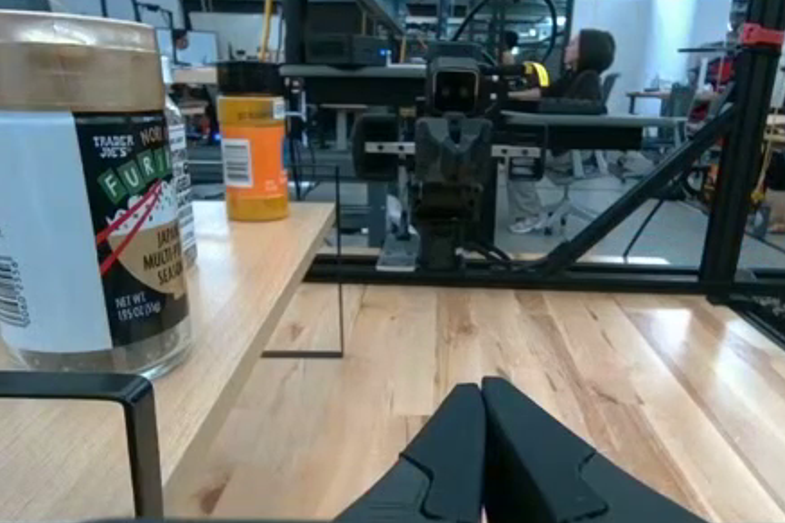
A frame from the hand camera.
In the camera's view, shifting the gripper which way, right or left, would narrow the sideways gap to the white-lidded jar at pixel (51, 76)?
Left.
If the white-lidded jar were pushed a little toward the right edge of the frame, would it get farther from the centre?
No.
